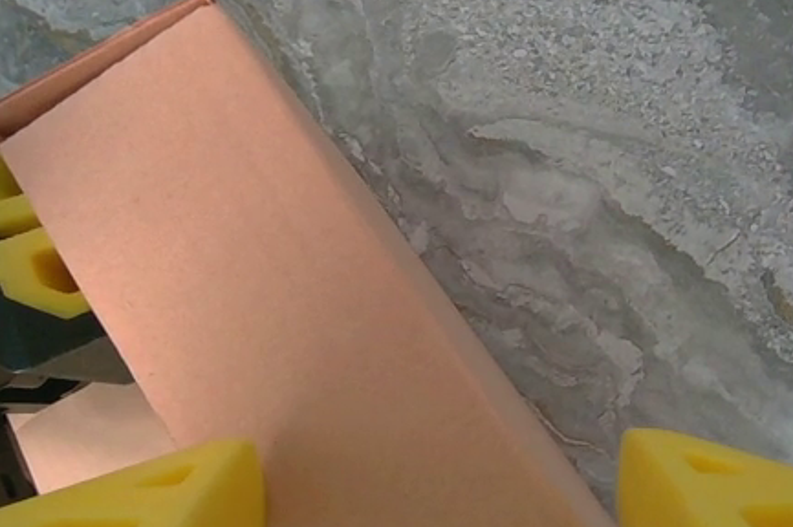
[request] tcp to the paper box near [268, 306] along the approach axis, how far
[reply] 1 cm
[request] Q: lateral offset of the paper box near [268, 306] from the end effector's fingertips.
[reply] left: 2 cm
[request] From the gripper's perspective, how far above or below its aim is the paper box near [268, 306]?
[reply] up: 2 cm
